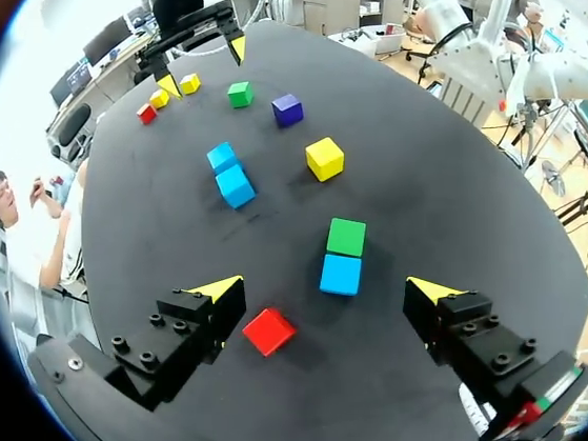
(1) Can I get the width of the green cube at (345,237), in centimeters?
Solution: 3.1
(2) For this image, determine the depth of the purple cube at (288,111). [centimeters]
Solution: 27.2
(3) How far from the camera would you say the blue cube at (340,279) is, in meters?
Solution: 0.171
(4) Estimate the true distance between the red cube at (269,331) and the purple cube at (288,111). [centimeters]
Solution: 25.2
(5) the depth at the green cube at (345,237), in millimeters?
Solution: 187
